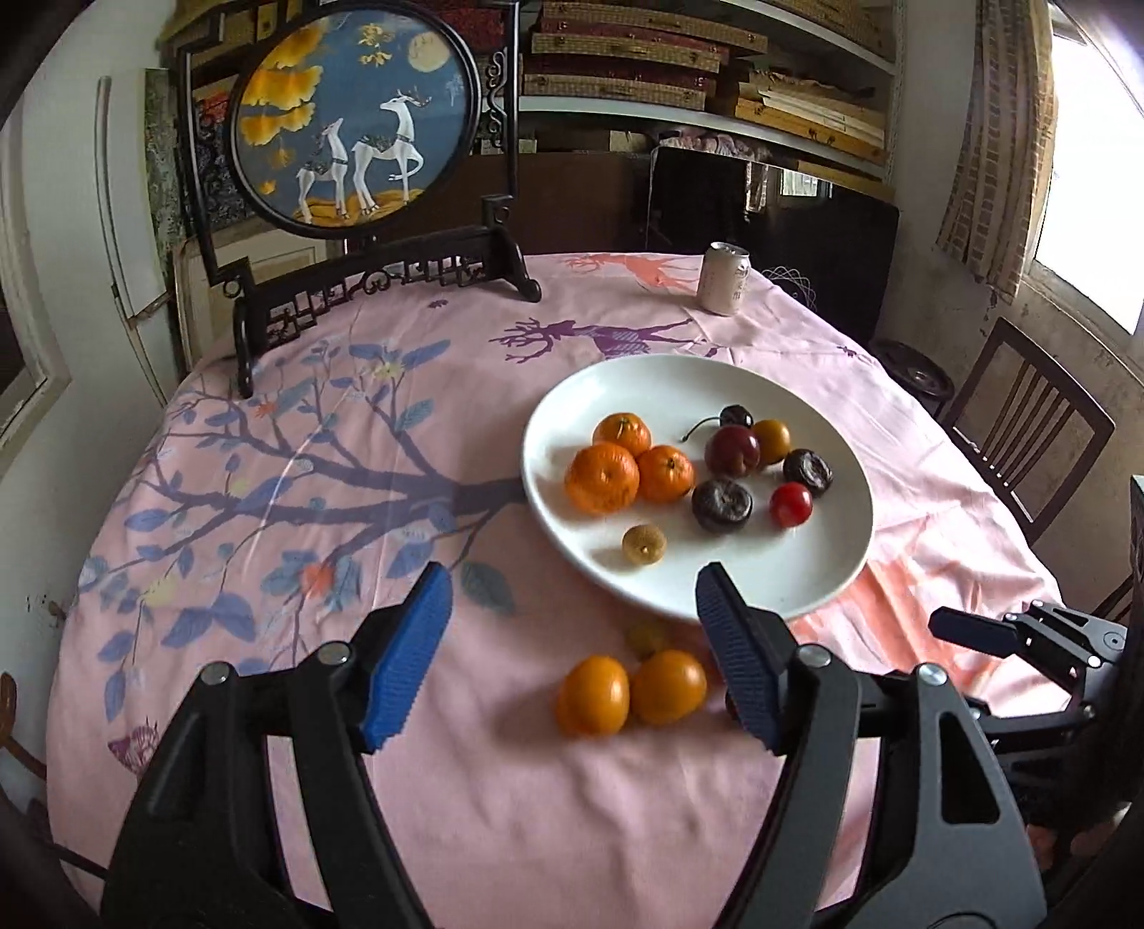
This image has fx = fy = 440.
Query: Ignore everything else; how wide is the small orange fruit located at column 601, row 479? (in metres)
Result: 0.046 metres
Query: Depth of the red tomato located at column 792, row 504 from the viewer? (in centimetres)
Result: 26.1 centimetres
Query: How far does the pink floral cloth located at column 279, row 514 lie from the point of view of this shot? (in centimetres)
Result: 26.8 centimetres
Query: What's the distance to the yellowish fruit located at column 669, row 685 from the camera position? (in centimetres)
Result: 17.6 centimetres
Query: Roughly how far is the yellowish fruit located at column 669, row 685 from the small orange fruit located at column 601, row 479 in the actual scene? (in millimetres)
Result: 127 millimetres
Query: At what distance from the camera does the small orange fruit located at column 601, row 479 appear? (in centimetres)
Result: 26.1 centimetres
